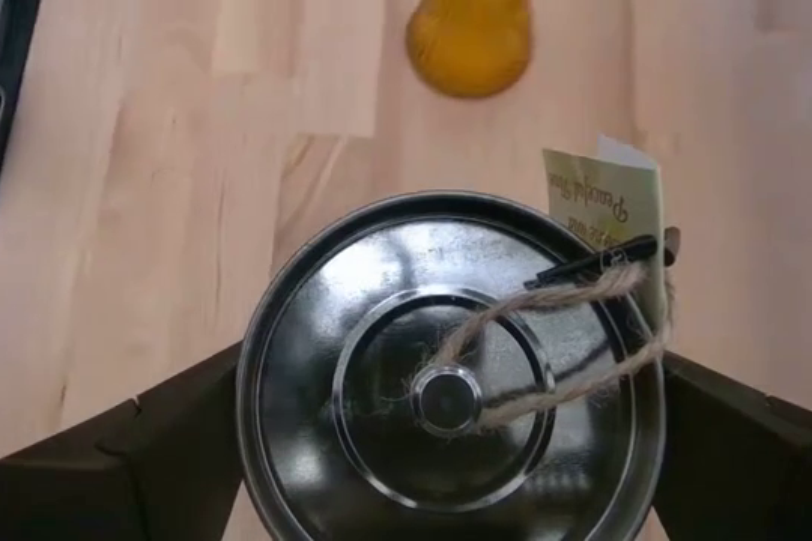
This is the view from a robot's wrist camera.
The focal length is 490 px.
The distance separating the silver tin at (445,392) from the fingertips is 2.4 centimetres.
